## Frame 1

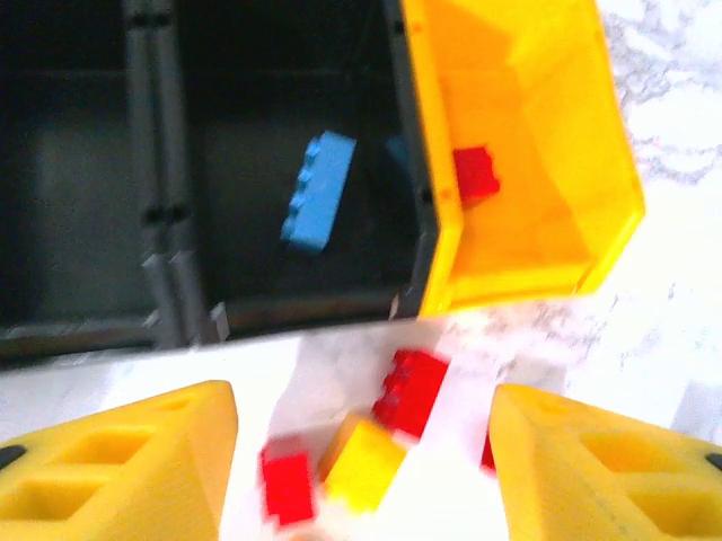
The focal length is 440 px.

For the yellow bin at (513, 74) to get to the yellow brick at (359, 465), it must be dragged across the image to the left.
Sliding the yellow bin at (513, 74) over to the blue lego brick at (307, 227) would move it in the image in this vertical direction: down.
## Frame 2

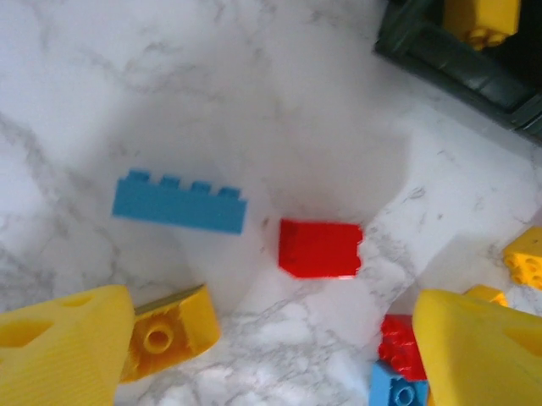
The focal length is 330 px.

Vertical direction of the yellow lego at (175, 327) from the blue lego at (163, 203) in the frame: down
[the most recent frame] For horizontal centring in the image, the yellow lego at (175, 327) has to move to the right.
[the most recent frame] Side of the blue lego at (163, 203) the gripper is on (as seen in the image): right
